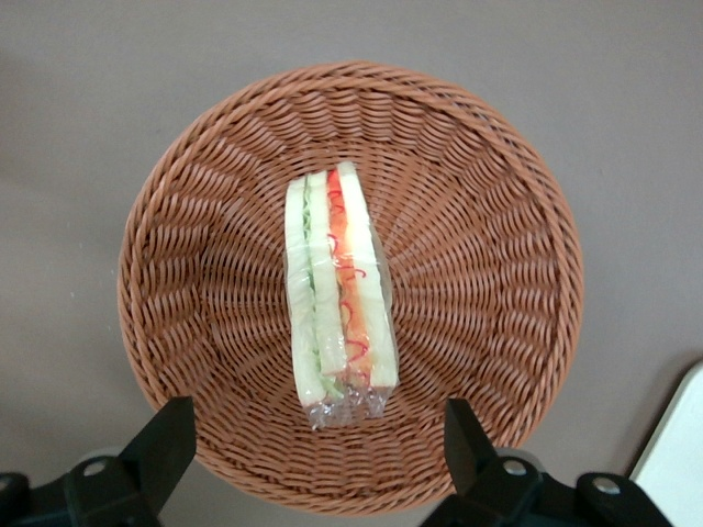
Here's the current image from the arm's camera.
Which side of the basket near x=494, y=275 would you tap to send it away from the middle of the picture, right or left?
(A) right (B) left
(B)
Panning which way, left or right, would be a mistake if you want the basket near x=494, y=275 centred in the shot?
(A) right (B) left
(B)
